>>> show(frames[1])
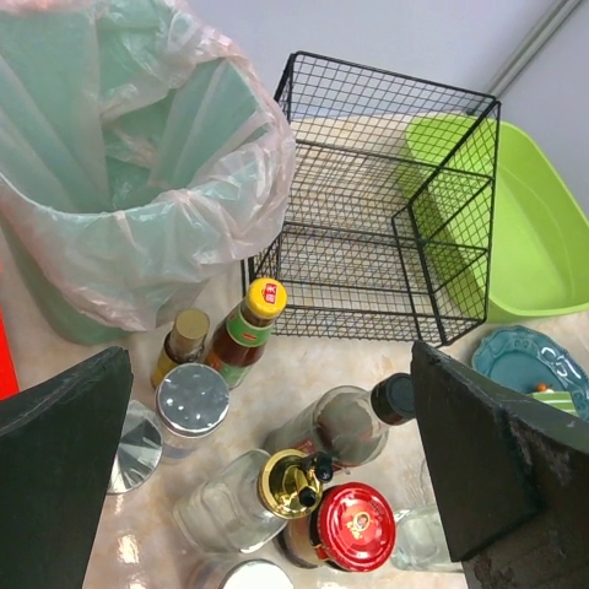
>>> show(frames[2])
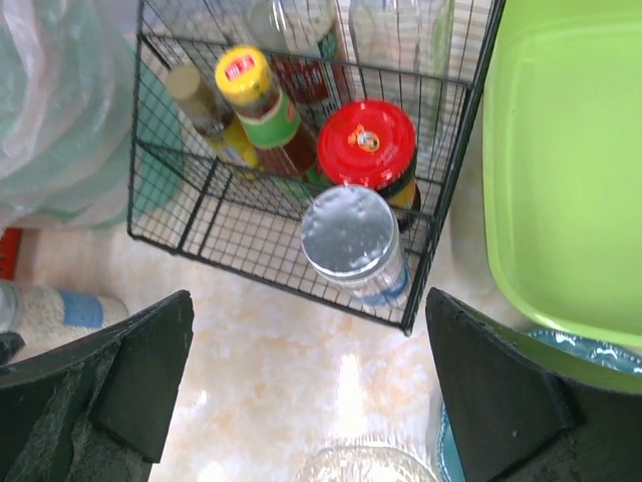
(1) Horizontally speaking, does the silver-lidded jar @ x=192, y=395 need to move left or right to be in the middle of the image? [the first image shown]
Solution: Right.
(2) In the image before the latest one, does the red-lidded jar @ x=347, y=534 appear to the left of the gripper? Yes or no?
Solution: No.
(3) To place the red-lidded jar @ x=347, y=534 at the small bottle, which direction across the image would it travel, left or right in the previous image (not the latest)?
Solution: Left.
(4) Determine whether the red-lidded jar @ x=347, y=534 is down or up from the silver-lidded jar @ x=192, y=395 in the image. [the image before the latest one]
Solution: Down.
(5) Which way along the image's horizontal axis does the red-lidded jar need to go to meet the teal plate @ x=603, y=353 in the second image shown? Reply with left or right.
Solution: Right.
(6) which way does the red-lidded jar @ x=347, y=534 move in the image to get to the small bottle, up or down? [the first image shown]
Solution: Up.
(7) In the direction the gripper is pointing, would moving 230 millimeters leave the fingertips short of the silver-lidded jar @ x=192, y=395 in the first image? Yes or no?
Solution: No.
